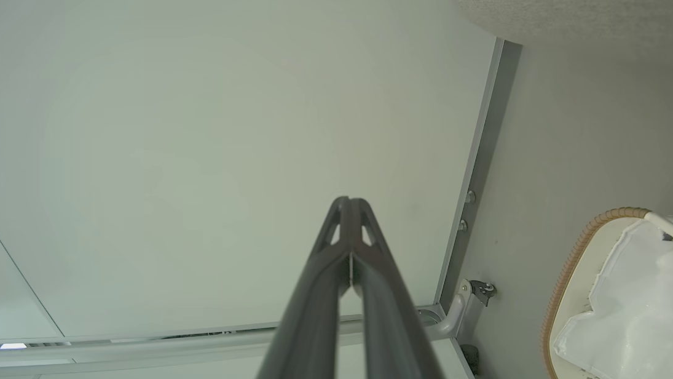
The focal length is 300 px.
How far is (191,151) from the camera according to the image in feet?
2.272

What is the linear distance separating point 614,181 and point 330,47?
0.565 meters

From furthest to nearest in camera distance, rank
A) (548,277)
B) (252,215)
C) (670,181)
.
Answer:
(252,215)
(548,277)
(670,181)

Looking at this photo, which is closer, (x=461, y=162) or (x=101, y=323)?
(x=461, y=162)

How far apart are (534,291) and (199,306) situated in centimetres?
92.3

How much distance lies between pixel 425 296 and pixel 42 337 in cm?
121.8

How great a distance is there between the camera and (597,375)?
408mm

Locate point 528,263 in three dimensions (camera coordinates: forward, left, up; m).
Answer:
(0.675, -0.446, -0.170)

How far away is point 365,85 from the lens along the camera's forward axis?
0.668 m

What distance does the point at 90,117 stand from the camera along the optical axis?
0.623m

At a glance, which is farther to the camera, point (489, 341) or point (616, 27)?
point (489, 341)

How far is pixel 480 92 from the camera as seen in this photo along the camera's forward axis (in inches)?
27.32

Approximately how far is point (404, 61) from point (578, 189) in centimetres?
42.4

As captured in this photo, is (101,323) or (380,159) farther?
(101,323)

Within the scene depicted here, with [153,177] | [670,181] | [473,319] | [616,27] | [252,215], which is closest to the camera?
[616,27]

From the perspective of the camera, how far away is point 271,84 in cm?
65.1

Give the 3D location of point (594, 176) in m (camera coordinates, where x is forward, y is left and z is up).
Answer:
(0.511, -0.455, 0.024)

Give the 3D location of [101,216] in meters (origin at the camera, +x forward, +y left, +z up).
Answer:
(0.731, 0.578, -0.065)

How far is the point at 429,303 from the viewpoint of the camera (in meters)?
1.036

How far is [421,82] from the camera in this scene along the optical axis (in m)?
0.674

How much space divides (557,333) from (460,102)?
19.84 inches

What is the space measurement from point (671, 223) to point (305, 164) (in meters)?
0.628

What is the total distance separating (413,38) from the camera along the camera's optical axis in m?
0.631
